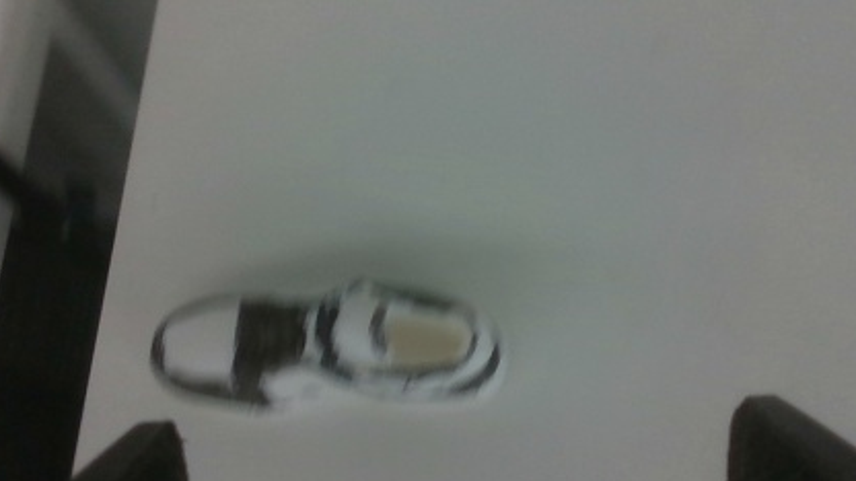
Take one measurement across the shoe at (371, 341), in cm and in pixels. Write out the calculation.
True span ≈ 16.5 cm
Opposite edges: (152, 356), (497, 334)
Span in the image = sqrt((497 - 152)^2 + (356 - 334)^2) = 346 px
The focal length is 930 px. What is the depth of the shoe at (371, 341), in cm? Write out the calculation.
Depth = focal length * true span / span in the image = 930 * 16.5 / 346 = 44.3 cm
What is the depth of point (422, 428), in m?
0.461
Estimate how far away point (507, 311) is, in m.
0.482
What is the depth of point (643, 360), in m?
0.468
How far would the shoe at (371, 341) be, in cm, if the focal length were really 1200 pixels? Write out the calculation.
Depth = focal length * true span / span in the image = 1200 * 16.5 / 346 = 57.2 cm
